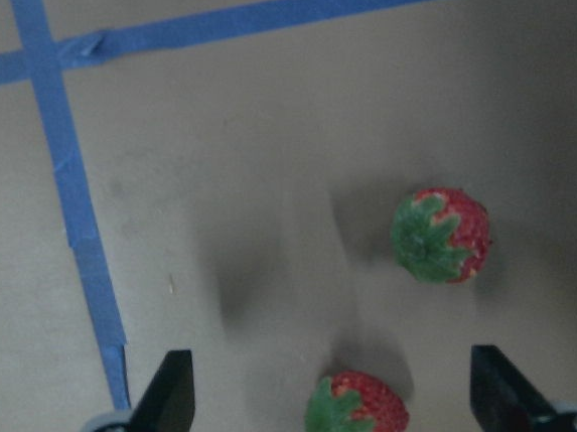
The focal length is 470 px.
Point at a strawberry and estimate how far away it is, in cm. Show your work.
Position in the image: (353, 401)
Edges: (309, 401), (402, 401)
Apparent size = 402 − 309 = 93 px
Real size ≈ 3.3 cm
Depth = focal length × real size ÷ apparent size = 470 × 3.3 ÷ 93 = 16.7 cm
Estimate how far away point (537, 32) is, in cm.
16.8
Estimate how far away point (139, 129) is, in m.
0.16
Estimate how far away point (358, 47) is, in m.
0.16
